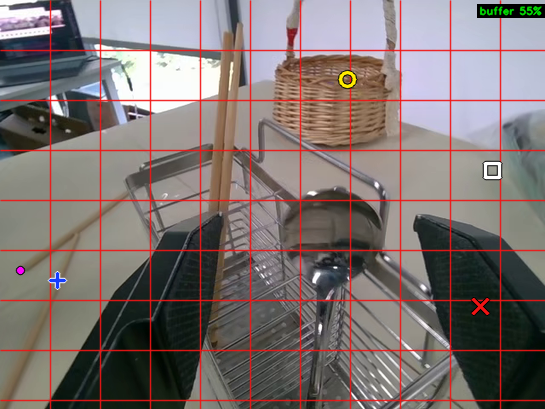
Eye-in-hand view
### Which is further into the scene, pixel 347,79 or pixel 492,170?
Pixel 347,79

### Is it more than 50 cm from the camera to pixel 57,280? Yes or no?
No

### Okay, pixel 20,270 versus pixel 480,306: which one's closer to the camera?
Pixel 480,306

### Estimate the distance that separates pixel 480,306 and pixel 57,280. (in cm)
38.8 cm

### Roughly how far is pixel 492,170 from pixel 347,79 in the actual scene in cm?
25.6 cm

